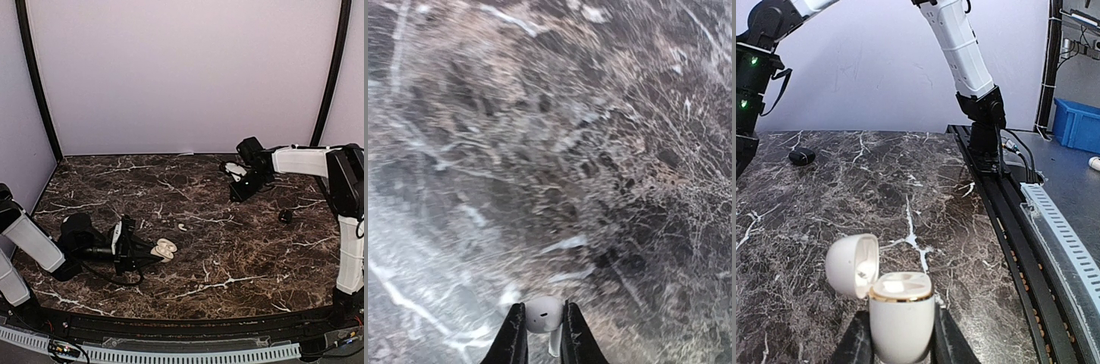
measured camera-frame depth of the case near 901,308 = 2.8 inches.
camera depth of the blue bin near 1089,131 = 24.1 inches.
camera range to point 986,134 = 19.9 inches.
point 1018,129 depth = 30.0 inches.
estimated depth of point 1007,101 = 28.3 inches.
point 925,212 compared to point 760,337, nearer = Point 760,337.
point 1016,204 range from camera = 15.5 inches.
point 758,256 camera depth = 10.2 inches.
